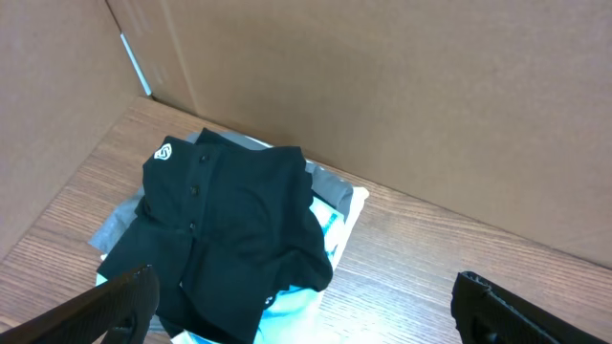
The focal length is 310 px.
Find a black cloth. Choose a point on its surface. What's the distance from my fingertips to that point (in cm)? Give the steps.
Where the fingertips would meet: at (304, 282), depth ≈ 9.5 cm
Black cloth: at (224, 232), depth ≈ 33.3 cm
Ahead = object depth - fingertip depth = 33.3 - 9.5 = 23.8 cm
Right of the fingertips ≈ -8.8 cm
Down from the fingertips ≈ 3.0 cm
Distance = √(ahead² + right² + down²) = √(23.8² + (-8.8)² + 3.0²) = 25.6 cm
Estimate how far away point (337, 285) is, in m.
0.47
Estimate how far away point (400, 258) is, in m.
0.50
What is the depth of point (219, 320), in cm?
29.4
